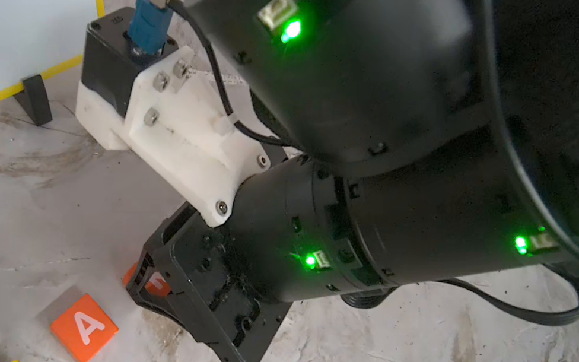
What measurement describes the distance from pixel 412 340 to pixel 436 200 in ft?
0.817

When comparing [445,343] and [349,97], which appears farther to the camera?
[445,343]

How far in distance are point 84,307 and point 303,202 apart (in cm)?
14.9

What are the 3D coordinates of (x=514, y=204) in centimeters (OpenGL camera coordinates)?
(5.4, -0.7, -12.2)

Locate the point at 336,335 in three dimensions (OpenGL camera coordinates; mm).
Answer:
(34, -110, -310)

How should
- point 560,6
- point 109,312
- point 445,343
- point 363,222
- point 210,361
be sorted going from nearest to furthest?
1. point 560,6
2. point 363,222
3. point 109,312
4. point 210,361
5. point 445,343

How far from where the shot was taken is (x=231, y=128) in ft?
0.582

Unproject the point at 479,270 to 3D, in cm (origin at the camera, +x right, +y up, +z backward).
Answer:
(5.3, -2.6, -13.6)

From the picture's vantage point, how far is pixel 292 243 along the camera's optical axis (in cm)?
15.5

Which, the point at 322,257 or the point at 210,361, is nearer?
the point at 322,257

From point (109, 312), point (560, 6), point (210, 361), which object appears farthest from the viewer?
point (210, 361)

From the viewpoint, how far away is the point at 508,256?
12.8 centimetres

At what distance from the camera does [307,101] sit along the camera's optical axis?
10.0 centimetres

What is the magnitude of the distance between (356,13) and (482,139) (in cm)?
5.3

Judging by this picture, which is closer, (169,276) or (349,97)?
(349,97)

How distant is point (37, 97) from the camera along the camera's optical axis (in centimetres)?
25.2

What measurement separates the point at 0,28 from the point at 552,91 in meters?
0.268

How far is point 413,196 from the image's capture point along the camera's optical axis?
0.434 ft

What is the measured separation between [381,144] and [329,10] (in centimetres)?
3.3

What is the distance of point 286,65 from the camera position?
0.094m

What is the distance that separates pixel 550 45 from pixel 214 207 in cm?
10.7

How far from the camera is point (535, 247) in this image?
0.409 feet

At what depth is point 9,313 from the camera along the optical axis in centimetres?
19.7
